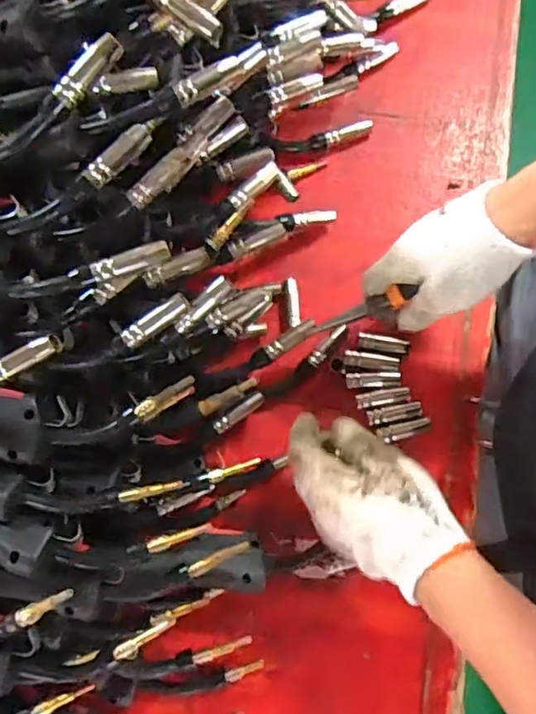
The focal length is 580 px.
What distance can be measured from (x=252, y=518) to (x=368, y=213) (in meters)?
0.335

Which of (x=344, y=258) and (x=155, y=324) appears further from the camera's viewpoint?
(x=344, y=258)

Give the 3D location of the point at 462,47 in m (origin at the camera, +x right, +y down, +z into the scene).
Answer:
(0.214, -0.341, 0.636)

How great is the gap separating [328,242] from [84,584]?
39.0 centimetres

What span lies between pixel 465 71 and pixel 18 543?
63.6cm

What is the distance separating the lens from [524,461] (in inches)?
17.31

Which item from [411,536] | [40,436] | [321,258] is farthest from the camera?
[321,258]

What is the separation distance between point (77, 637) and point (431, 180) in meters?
0.554

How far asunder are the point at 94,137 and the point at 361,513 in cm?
32.7

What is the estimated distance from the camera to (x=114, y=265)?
1.263 ft

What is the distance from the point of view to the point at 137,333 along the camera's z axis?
1.371ft

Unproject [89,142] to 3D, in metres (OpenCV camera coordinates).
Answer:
(-0.128, -0.154, 0.413)

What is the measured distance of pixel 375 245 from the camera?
60.3 centimetres

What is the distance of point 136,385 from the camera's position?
0.501 metres

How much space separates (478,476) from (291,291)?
252mm

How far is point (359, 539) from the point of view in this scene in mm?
399

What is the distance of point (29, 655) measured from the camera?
439mm

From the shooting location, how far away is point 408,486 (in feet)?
1.300

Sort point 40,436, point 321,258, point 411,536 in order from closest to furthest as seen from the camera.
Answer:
1. point 411,536
2. point 40,436
3. point 321,258

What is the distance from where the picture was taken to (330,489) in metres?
0.414

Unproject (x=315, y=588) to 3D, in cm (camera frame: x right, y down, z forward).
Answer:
(4.5, 21.5, 53.6)

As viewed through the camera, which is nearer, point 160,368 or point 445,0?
point 160,368
